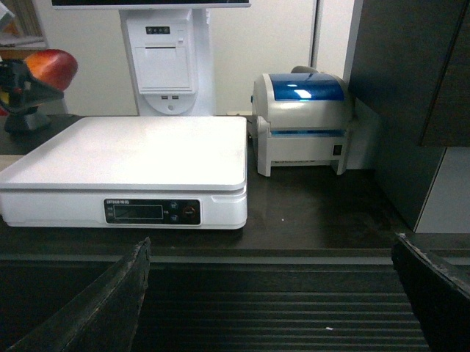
Estimate the distance from the fingertips to the scale near [51, 192].
Answer: around 39.8 centimetres
